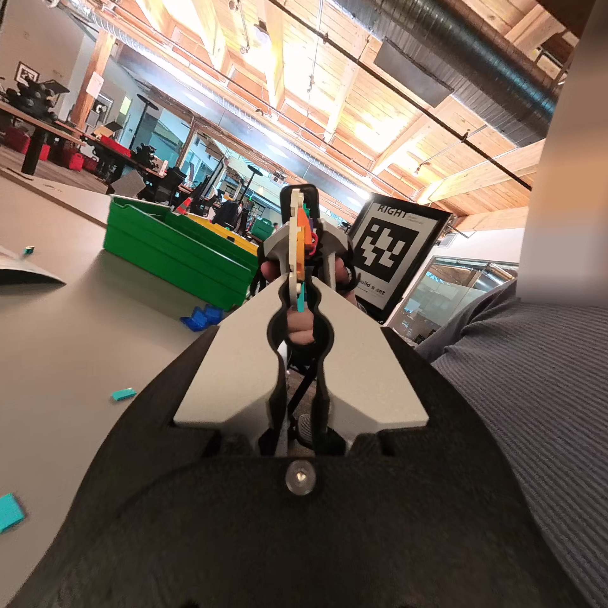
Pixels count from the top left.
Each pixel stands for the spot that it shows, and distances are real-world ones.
The straight-line distance between the spot at pixel (x=398, y=293) and the spot at pixel (x=399, y=379) is 63 cm.
From the camera's viewpoint, the farther of the spot at pixel (x=123, y=187) and the spot at pixel (x=399, y=379) is the spot at pixel (x=123, y=187).
The spot at pixel (x=42, y=53) and the spot at pixel (x=490, y=564) differ in depth, and the closer of them is the spot at pixel (x=490, y=564).
Depth comparison of the spot at pixel (x=398, y=293) and the spot at pixel (x=5, y=556): the farther is the spot at pixel (x=398, y=293).
The actual distance between the spot at pixel (x=354, y=462) and the spot at pixel (x=123, y=187) is close to 478 cm.
